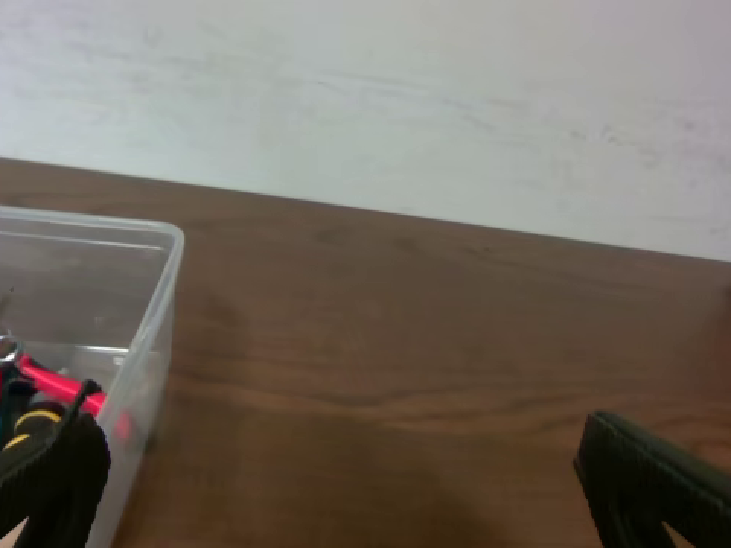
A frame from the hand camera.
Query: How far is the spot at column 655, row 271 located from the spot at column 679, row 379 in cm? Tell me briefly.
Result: Best guess: 21.8 centimetres.
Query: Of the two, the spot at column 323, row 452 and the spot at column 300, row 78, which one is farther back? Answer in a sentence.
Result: I think the spot at column 300, row 78.
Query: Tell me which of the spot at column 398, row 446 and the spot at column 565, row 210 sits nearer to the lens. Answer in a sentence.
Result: I'd say the spot at column 398, row 446.
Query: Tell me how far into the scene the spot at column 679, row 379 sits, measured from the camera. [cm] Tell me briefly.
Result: 42.6 centimetres, roughly.
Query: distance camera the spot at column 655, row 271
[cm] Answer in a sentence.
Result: Its depth is about 60.6 centimetres.
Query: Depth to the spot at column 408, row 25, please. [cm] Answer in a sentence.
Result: It's about 50.6 centimetres away.
